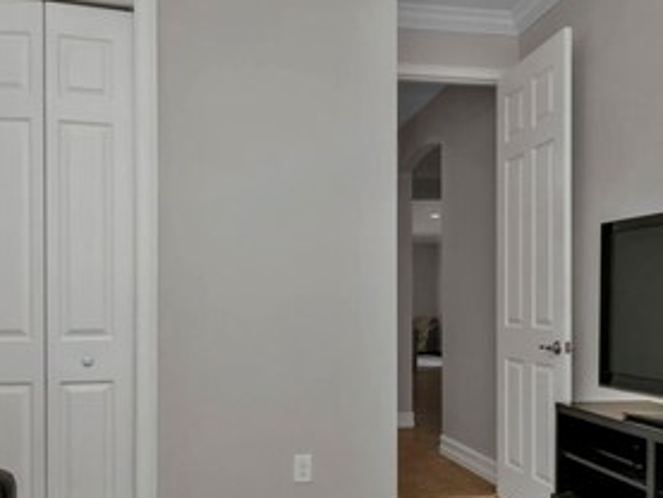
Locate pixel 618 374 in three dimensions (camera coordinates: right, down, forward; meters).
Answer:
(1.03, 0.45, 2.71)

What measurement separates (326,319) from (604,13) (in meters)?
1.85

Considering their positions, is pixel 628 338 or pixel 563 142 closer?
pixel 628 338

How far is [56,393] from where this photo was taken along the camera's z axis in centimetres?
338

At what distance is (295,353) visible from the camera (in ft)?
11.5

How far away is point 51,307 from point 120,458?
697mm

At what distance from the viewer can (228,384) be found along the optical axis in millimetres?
3444

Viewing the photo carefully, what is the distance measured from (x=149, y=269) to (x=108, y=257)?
188 mm

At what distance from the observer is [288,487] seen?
11.3 ft

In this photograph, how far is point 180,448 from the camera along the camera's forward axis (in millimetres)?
3384

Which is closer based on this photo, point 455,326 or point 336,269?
point 336,269

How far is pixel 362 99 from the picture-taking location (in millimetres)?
3634

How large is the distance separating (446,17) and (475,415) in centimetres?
252

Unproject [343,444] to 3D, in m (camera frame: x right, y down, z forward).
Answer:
(0.06, 0.88, 3.50)

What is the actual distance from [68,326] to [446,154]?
328 centimetres

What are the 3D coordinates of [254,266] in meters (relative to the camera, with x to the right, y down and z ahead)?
(-0.32, 0.09, 3.50)

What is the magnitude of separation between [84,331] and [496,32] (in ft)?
8.97

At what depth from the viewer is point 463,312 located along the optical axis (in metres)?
5.47

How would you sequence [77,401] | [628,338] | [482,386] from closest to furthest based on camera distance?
1. [628,338]
2. [77,401]
3. [482,386]

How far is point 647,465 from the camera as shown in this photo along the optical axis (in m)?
2.29

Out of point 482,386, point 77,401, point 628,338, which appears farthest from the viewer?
point 482,386

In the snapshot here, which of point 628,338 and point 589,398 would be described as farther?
point 589,398

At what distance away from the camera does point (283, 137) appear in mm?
3569
